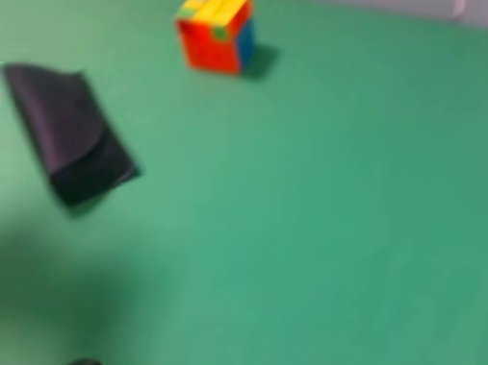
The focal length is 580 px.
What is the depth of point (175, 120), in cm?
55.1
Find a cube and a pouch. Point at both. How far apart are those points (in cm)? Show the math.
Cube: at (216, 35), depth ~ 57.0 cm
Pouch: at (70, 134), depth ~ 50.1 cm
Gap in the image plane ~ 15.6 cm
Depth gap = 57.0 - 50.1 = 6.9 cm
Total distance = sqrt(gap in the image plane**2 + depth gap**2) = sqrt(15.6**2 + 6.9**2) = 17.1 cm
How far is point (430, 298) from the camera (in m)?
0.42
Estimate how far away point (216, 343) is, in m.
0.40
